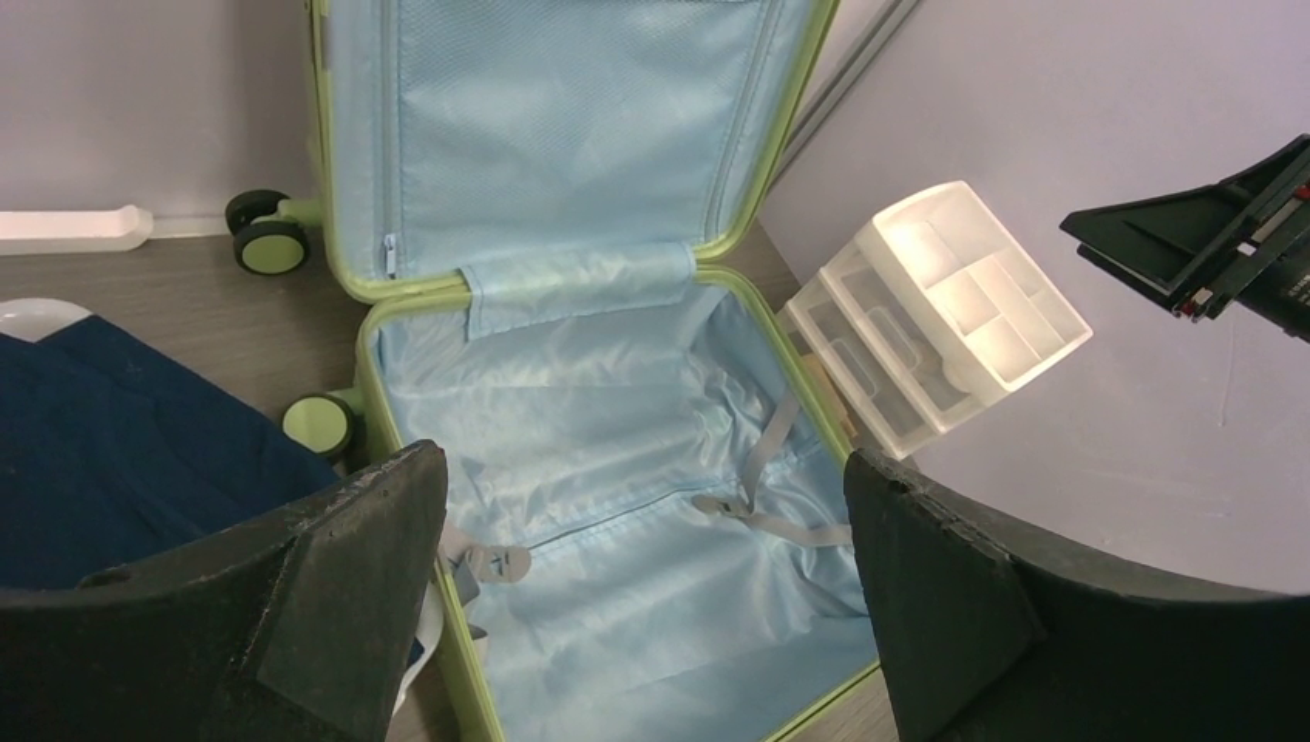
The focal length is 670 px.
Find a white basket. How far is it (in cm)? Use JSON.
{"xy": [935, 317], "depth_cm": 69.2}
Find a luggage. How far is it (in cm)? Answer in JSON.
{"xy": [552, 132], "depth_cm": 55.0}
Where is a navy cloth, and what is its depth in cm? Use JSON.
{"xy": [142, 462], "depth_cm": 37.9}
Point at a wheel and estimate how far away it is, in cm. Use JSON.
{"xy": [271, 243], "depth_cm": 53.4}
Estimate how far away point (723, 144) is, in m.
0.657
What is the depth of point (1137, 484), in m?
0.743
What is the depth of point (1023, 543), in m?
0.087
